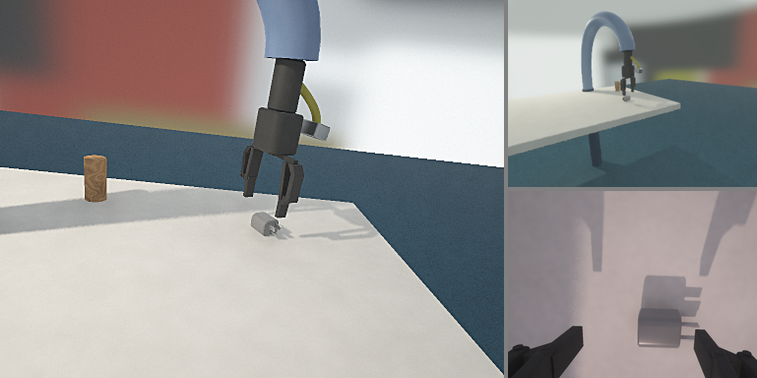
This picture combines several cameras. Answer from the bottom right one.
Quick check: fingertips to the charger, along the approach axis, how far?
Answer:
Approximately 1.1 centimeters.
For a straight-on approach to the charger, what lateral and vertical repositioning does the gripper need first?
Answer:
Approximately 1.8 centimeters right and 0.2 centimeters up.
